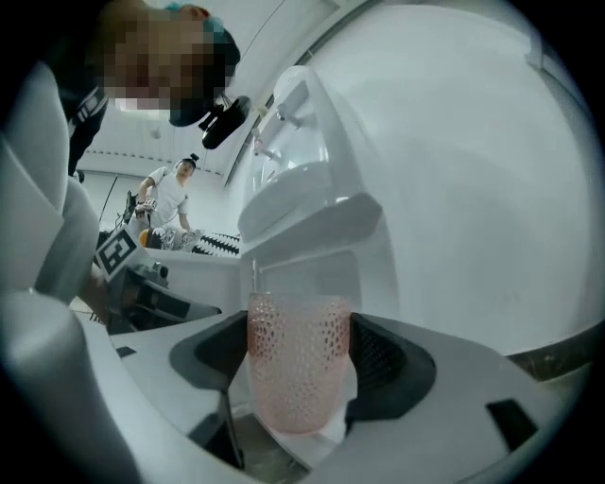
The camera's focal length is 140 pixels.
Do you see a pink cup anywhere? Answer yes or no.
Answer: yes
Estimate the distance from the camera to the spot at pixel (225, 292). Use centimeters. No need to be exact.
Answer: Maybe 27 centimeters.
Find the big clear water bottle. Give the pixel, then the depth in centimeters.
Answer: I don't see a big clear water bottle.
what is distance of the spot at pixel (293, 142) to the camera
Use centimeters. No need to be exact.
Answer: I'd estimate 26 centimeters.
